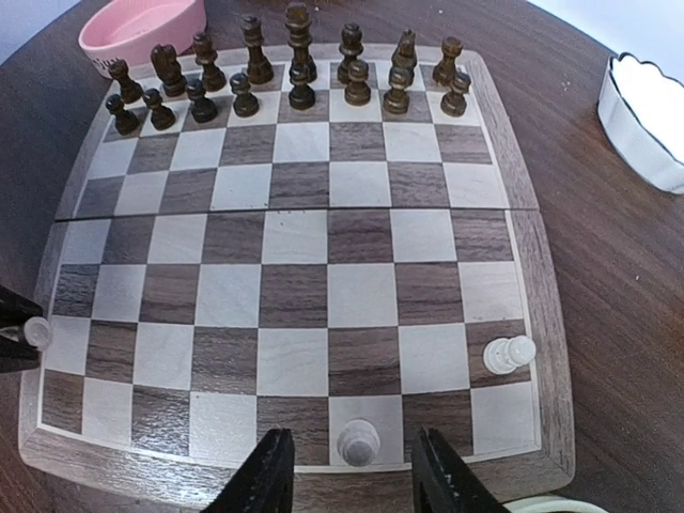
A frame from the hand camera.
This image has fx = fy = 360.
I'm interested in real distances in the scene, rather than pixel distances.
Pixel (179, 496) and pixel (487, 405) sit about 14.2 cm from each other.
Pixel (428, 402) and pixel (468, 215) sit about 9.3 cm from each other.
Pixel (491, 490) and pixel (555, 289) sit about 10.1 cm from each other.
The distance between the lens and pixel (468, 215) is 17.7 cm.
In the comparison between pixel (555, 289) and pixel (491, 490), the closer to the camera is pixel (491, 490).
